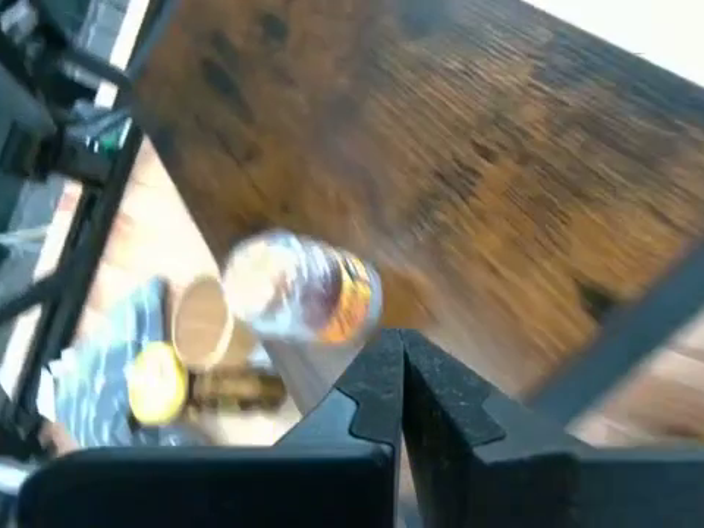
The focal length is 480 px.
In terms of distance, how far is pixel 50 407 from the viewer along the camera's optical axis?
549 mm

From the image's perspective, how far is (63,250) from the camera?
0.628 m

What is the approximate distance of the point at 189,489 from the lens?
1.37 inches

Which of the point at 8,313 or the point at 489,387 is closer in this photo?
the point at 489,387

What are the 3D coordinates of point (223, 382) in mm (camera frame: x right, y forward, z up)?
(-89, 328, -82)

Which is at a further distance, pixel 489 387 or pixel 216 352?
pixel 216 352

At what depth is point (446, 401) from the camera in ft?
0.230

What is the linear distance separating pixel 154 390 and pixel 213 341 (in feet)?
0.163

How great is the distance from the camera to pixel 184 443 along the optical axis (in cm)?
39.2

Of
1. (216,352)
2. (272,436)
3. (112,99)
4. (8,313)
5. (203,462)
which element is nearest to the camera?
(203,462)

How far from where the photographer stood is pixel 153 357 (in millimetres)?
309

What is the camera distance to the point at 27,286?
56.6 centimetres

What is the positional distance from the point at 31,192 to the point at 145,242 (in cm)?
266.4

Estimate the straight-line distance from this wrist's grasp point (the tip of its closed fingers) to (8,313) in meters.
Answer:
0.603

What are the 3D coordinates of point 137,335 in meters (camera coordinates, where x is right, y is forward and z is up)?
(-0.213, 0.471, -0.071)

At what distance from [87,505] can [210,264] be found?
45.1 cm

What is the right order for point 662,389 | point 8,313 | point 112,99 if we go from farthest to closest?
point 112,99, point 8,313, point 662,389

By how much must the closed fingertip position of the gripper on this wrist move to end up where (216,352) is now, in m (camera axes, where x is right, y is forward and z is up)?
(-0.096, 0.188, -0.037)

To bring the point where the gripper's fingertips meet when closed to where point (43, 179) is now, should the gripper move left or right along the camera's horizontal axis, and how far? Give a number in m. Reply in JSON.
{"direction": "left", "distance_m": 0.372}

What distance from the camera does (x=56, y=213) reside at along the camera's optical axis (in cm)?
71.1

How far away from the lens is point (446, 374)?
0.260 ft

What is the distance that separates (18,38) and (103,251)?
1.282ft

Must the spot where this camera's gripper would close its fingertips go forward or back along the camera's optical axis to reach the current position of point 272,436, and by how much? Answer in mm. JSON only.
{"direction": "forward", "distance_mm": 269}

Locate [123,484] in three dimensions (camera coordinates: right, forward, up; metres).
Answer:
(-0.017, 0.035, -0.016)

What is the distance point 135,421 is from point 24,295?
28.1cm

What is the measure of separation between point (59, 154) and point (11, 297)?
0.177m

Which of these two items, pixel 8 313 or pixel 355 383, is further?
pixel 8 313
